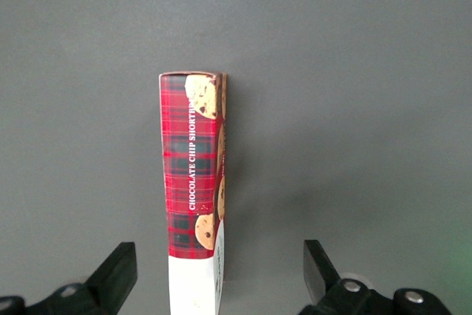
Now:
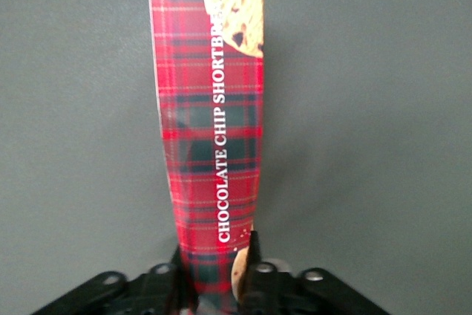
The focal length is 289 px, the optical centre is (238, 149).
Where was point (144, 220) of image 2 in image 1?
[159, 197]
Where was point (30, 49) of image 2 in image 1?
[99, 80]
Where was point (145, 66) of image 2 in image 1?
hidden
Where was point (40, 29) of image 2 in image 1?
[107, 68]
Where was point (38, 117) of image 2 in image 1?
[98, 122]
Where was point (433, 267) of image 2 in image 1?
[353, 250]
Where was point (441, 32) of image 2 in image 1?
[367, 95]
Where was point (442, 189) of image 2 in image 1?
[362, 198]
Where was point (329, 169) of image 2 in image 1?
[286, 176]
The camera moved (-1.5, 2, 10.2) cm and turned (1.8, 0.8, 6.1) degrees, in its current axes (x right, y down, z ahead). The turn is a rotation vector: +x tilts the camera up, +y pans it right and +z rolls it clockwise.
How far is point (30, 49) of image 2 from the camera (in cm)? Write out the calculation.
In image 1: (99, 80)
Lens distortion: small
With the camera's turn undone = (99, 80) rotated by (-1.8, -0.8, -6.1) degrees = (89, 104)
Disparity in x = 89 - 30 = 59 px
Pixels from centre = 89 - 238 = -149 px
Depth = (focal length × move right - pixels from centre × move ahead) / disparity = (289 × (-1.5) - (-149) × 10.2) / 59 = (-433.5 - (-1519.8)) / 59 = 1086.3 / 59 = 18.4 cm
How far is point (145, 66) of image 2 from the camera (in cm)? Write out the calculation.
In image 1: hidden, so can't triangulate
Depth by eye ≈ 18.9 cm
